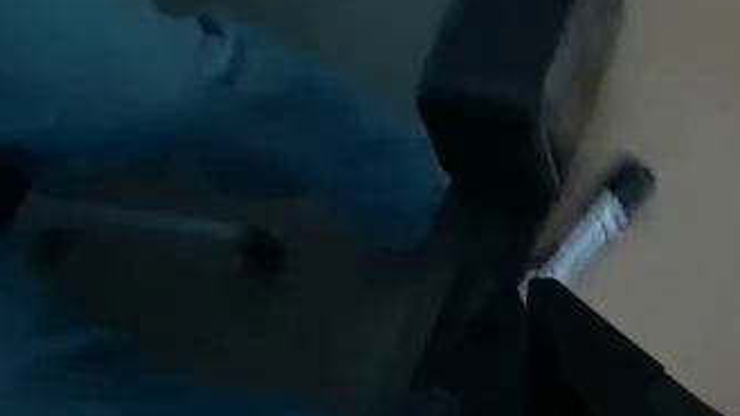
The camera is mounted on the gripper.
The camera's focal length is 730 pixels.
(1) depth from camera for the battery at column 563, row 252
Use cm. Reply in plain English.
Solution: Looking through the camera, the battery at column 563, row 252 is about 16.7 cm away.
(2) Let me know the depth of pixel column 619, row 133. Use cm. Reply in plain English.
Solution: The distance between the lens and pixel column 619, row 133 is 17.3 cm.
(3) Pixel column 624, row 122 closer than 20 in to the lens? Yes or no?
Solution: Yes.
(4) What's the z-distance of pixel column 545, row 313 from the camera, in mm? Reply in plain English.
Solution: From the viewpoint of this photo, pixel column 545, row 313 is 90 mm away.
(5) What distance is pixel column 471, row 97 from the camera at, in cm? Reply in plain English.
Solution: The camera is separated from pixel column 471, row 97 by 13.1 cm.
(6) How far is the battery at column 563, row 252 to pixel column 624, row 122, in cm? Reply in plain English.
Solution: The straight-line distance between the battery at column 563, row 252 and pixel column 624, row 122 is 3.6 cm.
